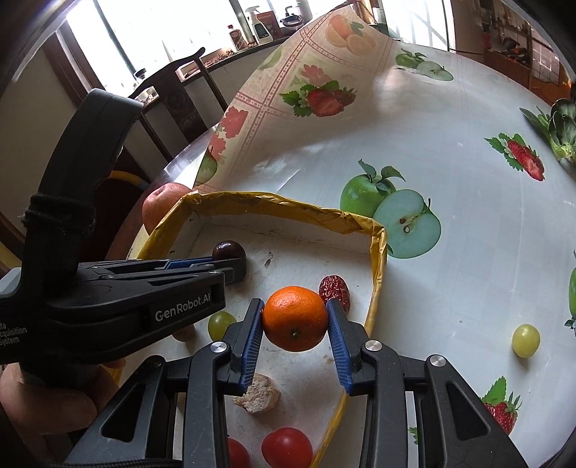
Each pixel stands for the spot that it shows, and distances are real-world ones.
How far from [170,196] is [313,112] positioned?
0.191 meters

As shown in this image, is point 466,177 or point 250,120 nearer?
point 466,177

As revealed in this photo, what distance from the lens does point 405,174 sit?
0.172m

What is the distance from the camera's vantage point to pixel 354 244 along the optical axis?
157 mm

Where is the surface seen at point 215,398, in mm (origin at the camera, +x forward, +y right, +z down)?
(53, -24, 46)

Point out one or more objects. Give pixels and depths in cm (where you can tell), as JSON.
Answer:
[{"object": "fruit-print tablecloth", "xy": [450, 151], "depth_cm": 15.9}, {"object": "loose green grape", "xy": [525, 340]}, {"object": "plum", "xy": [228, 252], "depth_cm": 17.4}]

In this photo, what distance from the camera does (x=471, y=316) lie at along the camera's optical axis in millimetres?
114

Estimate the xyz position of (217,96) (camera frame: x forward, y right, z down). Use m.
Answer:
(0.843, -0.369, -0.733)

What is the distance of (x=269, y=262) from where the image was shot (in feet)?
0.599

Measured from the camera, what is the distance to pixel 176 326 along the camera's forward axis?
0.072 metres

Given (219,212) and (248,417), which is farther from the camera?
(219,212)

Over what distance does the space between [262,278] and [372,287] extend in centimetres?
8.5

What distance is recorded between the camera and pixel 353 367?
0.071 m

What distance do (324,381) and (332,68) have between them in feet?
1.162

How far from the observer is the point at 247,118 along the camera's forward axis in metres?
0.239

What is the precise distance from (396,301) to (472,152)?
0.167 meters

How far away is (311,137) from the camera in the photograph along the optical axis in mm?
226

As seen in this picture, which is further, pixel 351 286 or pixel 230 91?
pixel 230 91
